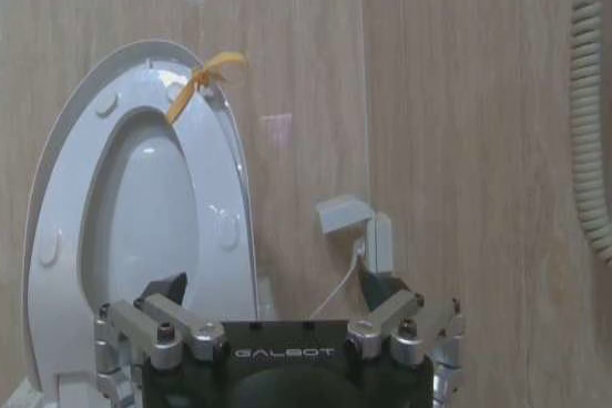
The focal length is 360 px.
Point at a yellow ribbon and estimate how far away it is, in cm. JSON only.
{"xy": [202, 75], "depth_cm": 65.5}
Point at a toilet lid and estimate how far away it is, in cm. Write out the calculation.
Position in the image: (140, 197)
Endpoints: (27, 221), (248, 204)
Size in the image = √((248 − 27)² + (221 − 204)²) = 222 px
Physical size ≈ 37.9 cm
Depth = focal length × physical size ÷ size in the image = 360 × 37.9 ÷ 222 = 61.5 cm
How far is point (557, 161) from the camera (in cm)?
36.0
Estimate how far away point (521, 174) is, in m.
0.407
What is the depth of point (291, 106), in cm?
97.1
